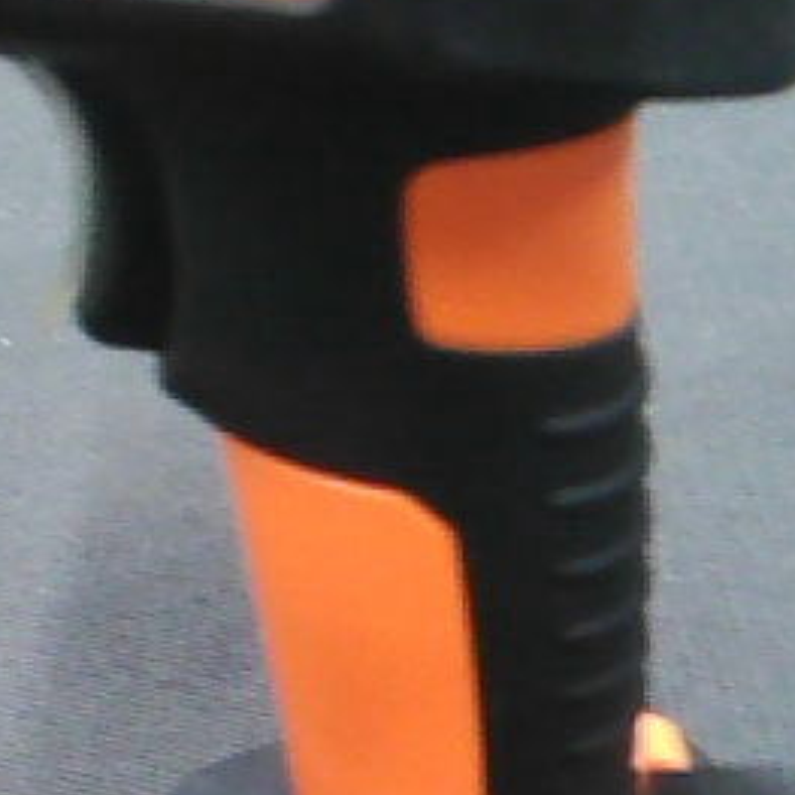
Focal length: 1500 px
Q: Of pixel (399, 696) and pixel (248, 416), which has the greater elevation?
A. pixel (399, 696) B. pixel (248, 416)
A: B
